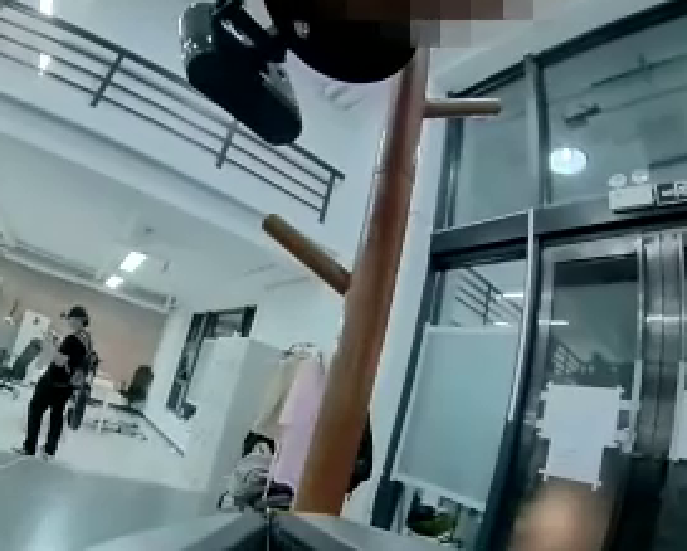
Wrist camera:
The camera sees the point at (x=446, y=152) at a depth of four hundred four centimetres.
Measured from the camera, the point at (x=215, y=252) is four hundred thirty-five centimetres away.
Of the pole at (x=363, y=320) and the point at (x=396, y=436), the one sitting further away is the point at (x=396, y=436).
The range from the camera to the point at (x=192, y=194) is three hundred twenty-six centimetres.
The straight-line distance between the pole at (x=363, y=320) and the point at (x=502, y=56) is four hundred forty-one centimetres.
